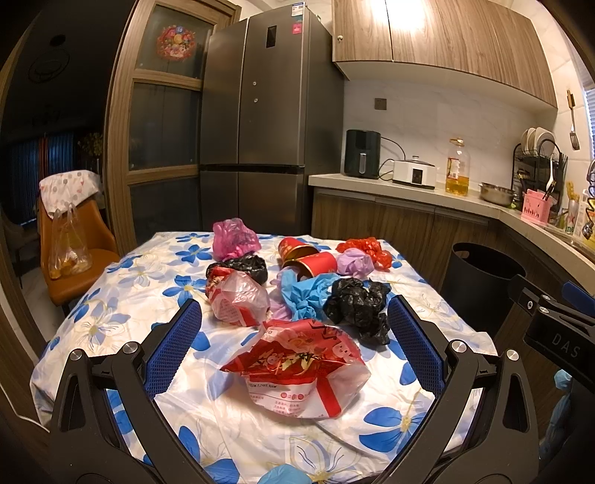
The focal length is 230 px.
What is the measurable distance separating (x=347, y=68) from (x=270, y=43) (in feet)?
1.819

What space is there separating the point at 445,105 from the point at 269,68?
46.82 inches

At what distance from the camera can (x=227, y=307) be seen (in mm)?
291

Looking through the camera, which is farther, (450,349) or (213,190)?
(213,190)

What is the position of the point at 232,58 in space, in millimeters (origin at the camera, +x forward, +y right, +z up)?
(985, -365, 1047)

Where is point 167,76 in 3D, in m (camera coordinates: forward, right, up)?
(0.941, -0.763, 0.958)

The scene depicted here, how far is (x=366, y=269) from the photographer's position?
43.1 cm

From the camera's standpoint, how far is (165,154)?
1.162 m

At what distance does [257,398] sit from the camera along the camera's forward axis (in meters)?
0.182

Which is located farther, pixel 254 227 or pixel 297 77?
pixel 254 227

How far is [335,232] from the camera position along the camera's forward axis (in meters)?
1.169

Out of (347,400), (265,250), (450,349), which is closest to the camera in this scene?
(450,349)

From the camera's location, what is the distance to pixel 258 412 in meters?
0.182

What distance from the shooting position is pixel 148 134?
1.008 metres

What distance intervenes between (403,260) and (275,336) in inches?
20.33

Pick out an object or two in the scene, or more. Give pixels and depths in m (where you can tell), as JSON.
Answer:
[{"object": "blue bag", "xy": [303, 292], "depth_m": 0.326}, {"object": "black bag", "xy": [357, 305], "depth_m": 0.293}, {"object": "purple bag", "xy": [355, 263], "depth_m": 0.441}, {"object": "red bag", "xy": [368, 248]}, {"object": "pink bag", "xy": [234, 238], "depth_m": 0.491}, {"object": "table", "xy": [123, 298], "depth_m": 0.301}]

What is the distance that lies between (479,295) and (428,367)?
441 millimetres

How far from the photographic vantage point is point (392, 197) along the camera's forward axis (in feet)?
3.227
